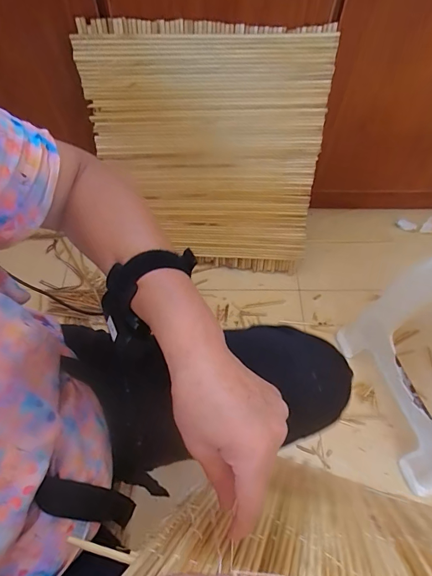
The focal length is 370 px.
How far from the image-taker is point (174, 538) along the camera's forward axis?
0.285 meters

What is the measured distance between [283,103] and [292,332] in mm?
461

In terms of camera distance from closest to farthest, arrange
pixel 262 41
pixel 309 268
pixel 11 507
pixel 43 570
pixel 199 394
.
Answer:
pixel 199 394, pixel 11 507, pixel 43 570, pixel 262 41, pixel 309 268

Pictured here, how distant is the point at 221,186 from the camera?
79.2cm

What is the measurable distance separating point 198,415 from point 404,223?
93.6cm

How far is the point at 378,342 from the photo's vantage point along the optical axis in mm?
709

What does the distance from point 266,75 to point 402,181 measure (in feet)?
1.541

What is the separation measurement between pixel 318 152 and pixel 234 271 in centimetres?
33.1

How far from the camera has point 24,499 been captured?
0.950ft

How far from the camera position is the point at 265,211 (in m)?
0.820

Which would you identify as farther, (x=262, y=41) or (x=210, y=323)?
(x=262, y=41)

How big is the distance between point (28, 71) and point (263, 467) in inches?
27.98

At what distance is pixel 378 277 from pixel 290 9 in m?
0.607

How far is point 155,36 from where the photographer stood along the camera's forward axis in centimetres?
61.3

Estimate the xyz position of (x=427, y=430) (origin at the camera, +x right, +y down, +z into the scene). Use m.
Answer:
(0.358, 0.241, 0.632)

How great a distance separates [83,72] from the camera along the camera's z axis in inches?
25.33

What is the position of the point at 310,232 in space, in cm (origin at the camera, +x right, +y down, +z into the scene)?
(24.9, -14.5, 98.1)

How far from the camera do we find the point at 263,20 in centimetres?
59.7

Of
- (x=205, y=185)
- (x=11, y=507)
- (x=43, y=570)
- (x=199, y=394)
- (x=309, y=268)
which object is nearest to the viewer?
(x=199, y=394)

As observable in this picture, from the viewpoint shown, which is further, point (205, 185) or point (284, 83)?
point (205, 185)

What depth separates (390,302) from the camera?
2.137 ft

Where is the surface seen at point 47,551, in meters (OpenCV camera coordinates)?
(-0.147, 0.230, 0.326)

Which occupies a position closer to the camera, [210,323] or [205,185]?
[210,323]
